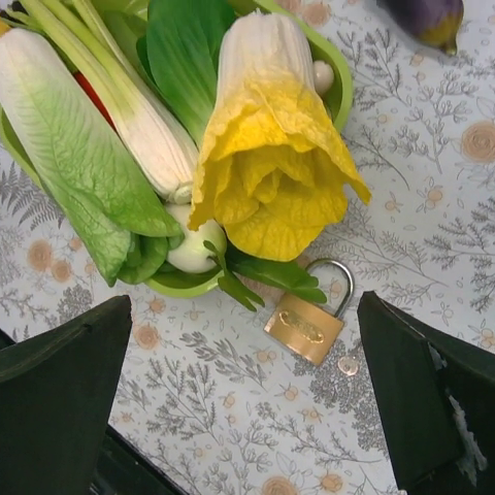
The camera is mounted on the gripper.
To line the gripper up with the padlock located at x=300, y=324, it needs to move 5.2 cm right.
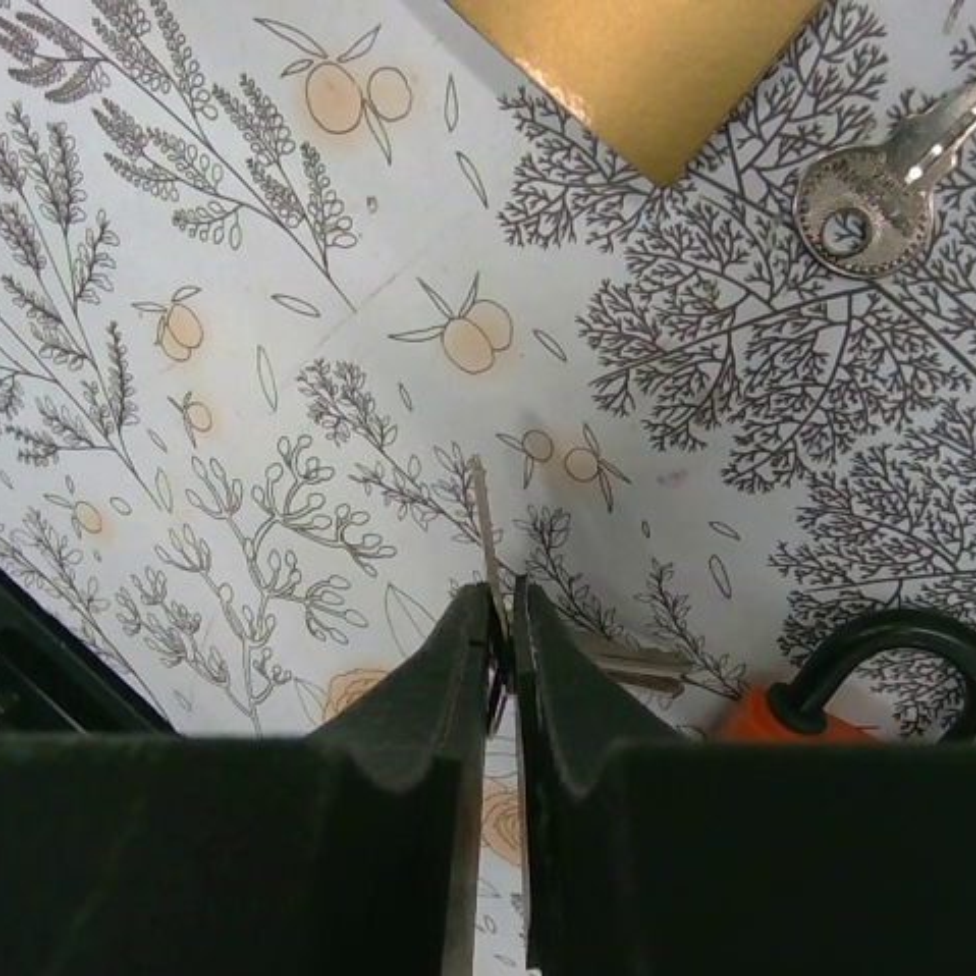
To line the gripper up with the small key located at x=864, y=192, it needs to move 5.2 cm right.
